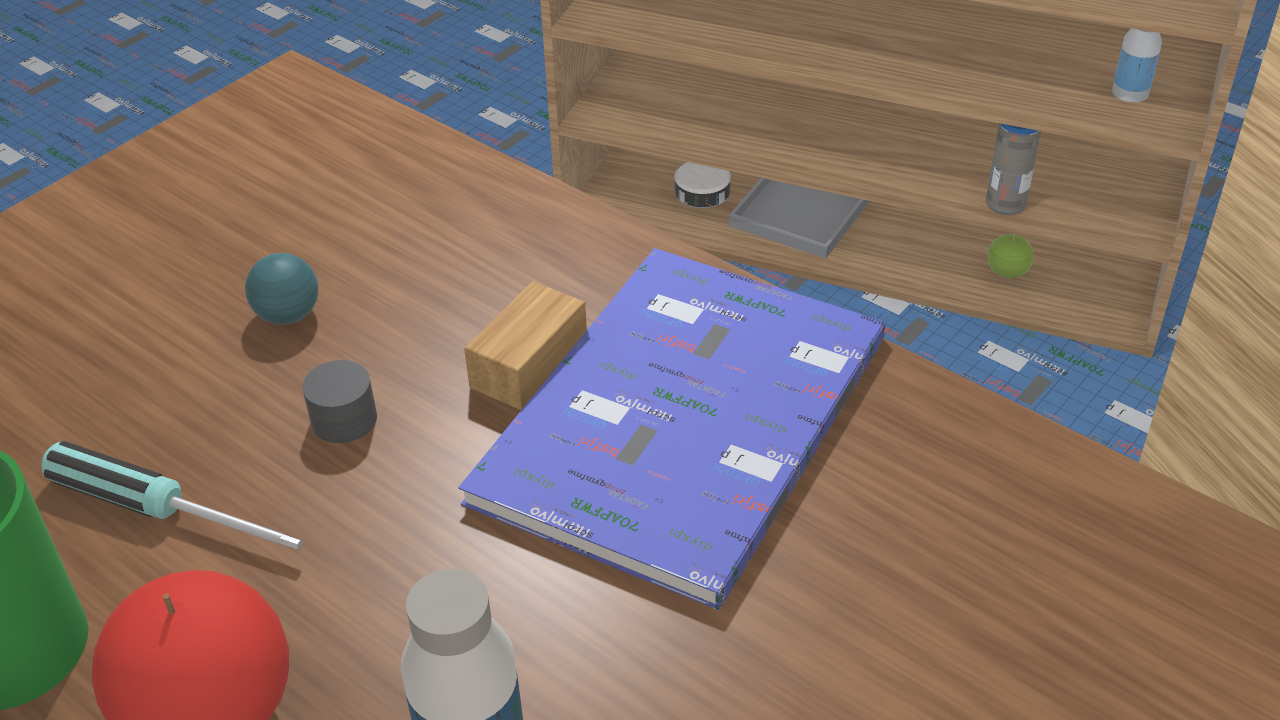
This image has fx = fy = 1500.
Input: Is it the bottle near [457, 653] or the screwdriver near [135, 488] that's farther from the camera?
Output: the screwdriver
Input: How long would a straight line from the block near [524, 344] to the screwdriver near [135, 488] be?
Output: 204 millimetres
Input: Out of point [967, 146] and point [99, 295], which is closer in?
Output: point [99, 295]
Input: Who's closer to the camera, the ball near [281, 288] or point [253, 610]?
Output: point [253, 610]
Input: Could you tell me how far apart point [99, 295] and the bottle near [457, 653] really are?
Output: 425 millimetres
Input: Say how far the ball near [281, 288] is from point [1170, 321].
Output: 1561 millimetres
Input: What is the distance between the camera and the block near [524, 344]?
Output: 779 millimetres
